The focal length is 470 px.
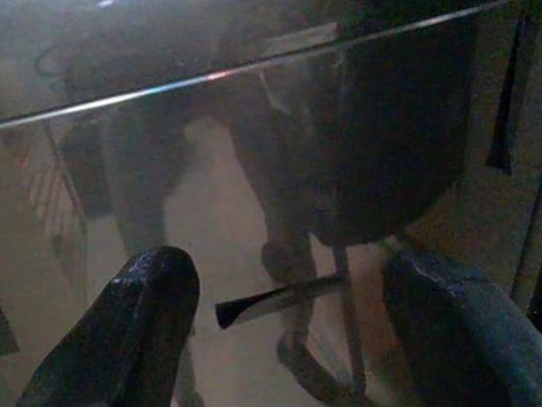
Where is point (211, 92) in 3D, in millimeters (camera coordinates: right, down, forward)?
(-27, -51, 215)

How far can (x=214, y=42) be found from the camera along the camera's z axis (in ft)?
0.676

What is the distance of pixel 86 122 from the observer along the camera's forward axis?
203 millimetres

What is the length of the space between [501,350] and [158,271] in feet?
0.184

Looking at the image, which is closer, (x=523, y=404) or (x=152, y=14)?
(x=523, y=404)

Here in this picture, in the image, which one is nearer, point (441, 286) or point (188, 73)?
point (441, 286)

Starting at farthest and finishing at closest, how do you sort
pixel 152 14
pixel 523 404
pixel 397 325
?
1. pixel 152 14
2. pixel 397 325
3. pixel 523 404

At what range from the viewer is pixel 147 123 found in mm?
212

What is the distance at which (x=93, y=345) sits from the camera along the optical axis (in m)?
0.066

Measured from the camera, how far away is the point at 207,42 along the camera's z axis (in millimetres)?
205

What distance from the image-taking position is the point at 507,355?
0.062m

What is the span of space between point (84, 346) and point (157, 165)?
0.544ft

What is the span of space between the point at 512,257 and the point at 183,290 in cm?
34.1

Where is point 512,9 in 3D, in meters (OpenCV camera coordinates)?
(0.121, -0.097, 0.240)

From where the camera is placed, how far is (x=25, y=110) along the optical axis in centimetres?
19.4

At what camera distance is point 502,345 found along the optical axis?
2.49 inches

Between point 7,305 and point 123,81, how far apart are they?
13.3cm

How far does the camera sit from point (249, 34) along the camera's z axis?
0.210m

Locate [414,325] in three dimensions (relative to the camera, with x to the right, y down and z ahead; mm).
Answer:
(27, 23, 88)

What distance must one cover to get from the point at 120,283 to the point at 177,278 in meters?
0.012

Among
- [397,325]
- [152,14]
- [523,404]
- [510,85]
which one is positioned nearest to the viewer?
[523,404]

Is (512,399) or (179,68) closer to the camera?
(512,399)
